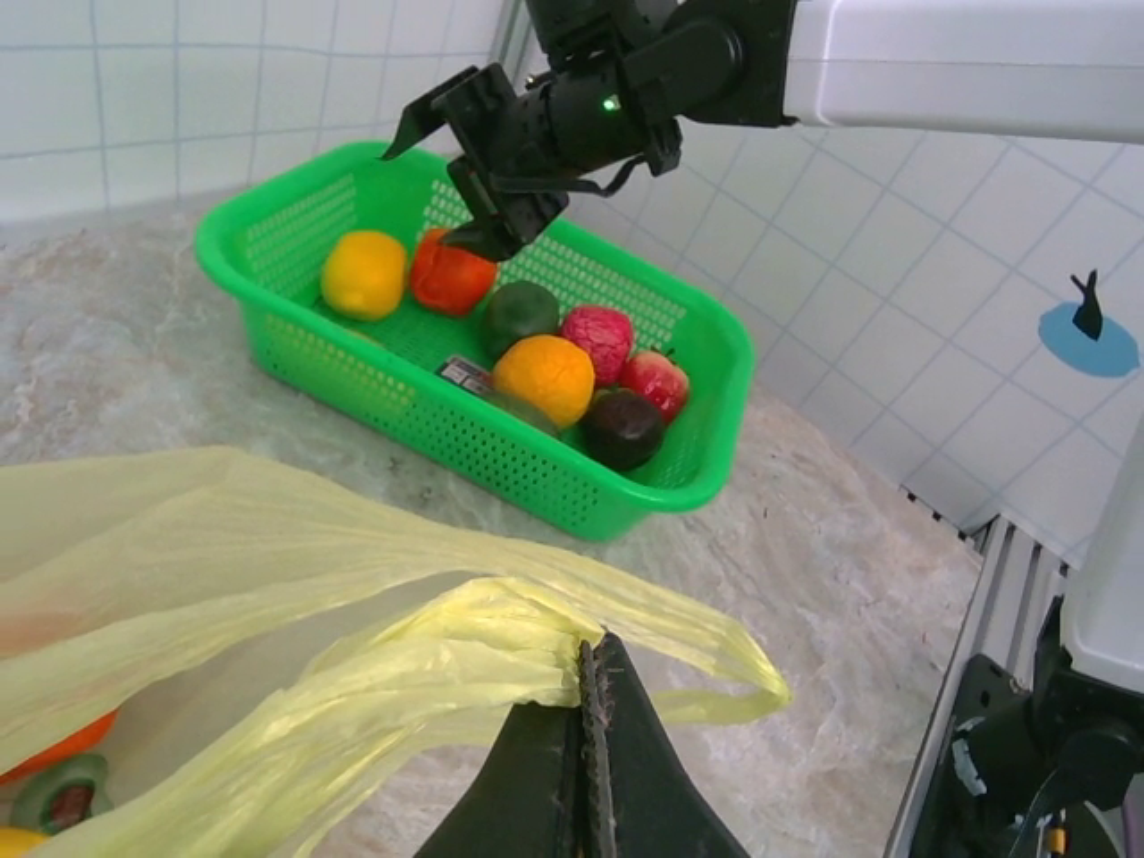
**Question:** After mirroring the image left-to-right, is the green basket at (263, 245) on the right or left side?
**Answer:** right

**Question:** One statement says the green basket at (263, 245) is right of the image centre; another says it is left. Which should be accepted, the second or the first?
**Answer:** the second

